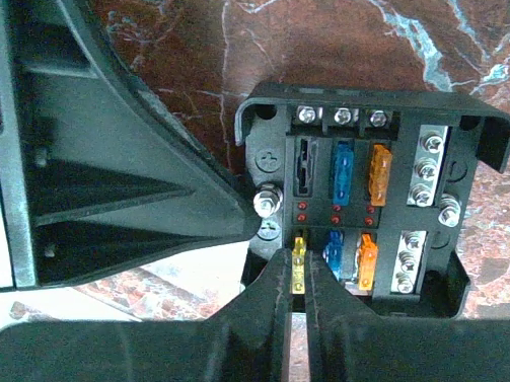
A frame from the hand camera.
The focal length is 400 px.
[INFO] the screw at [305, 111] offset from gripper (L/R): 0.7 cm to the right
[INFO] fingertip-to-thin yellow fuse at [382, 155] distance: 5.1 cm
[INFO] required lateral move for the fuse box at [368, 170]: right
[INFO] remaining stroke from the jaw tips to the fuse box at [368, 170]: 1.7 cm
